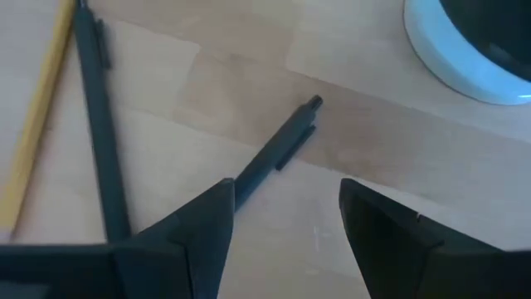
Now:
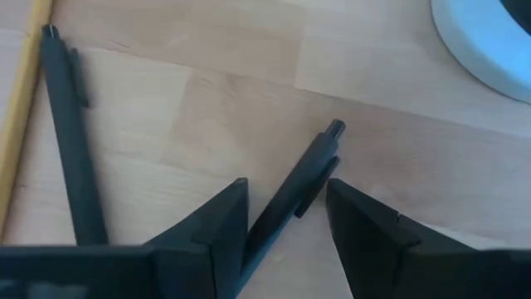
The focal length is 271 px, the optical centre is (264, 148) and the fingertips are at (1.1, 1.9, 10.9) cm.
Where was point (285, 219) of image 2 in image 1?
[267, 171]
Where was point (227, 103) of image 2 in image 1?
[228, 76]
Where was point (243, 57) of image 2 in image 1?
[244, 41]
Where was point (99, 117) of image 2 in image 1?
[119, 77]
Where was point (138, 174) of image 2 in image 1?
[149, 126]
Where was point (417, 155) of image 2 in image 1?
[379, 130]
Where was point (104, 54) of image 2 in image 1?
[127, 26]
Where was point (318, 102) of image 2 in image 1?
[303, 81]
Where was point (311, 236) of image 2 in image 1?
[288, 185]
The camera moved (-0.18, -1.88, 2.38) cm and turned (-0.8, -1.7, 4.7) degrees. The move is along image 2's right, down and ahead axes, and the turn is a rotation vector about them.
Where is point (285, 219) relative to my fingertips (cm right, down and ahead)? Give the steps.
Same point in image 1: (267, 171)
Lens distortion: small
With the camera's turn undone = (267, 171) rotated by (0.8, 1.7, -4.7) degrees = (277, 167)
Parallax in y = 167 − 219 = -52 px
Pixels from centre = 167 − 148 = 19 px
Depth = (focal length × move down − pixels from centre × move ahead) / parallax = (271 × (-1.88) − 19 × 2.38) / (-52) = (-509.48 − 45.22) / (-52) = -554.7 / (-52) = 10.7 cm
Right of the camera = (x − centre x) × depth / focal length = (285 − 264) × 10.7 / 271 = 0.8 cm
Down from the camera = (y − centre y) × depth / focal length = (219 − 148) × 10.7 / 271 = 2.8 cm
From the fingertips = (right, down, depth) − fingertips = (0.8, 2.8, 10.7) − (1.1, 1.9, 10.9) = (-0.3, 0.9, -0.2) cm
Would closing now pinch that exact spot? yes
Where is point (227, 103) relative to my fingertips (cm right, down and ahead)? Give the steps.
Same point in image 1: (228, 76)
Lens distortion: small
With the camera's turn undone = (228, 76) rotated by (0.8, 1.7, -4.7) degrees = (230, 75)
Parallax in y = 75 − 103 = -28 px
Pixels from centre = 75 − 148 = -73 px
Depth = (focal length × move down − pixels from centre × move ahead) / parallax = (271 × (-1.88) − (-73) × 2.38) / (-28) = (-509.48 − (-173.74)) / (-28) = -335.74 / (-28) = 12.0 cm
Right of the camera = (x − centre x) × depth / focal length = (227 − 264) × 12.0 / 271 = -1.6 cm
Down from the camera = (y − centre y) × depth / focal length = (103 − 148) × 12.0 / 271 = -2.0 cm
From the fingertips = (right, down, depth) − fingertips = (-1.6, -2.0, 12.0) − (1.1, 1.9, 10.9) = (-2.7, -3.9, 1.1) cm
Would closing now pinch that exact spot? no
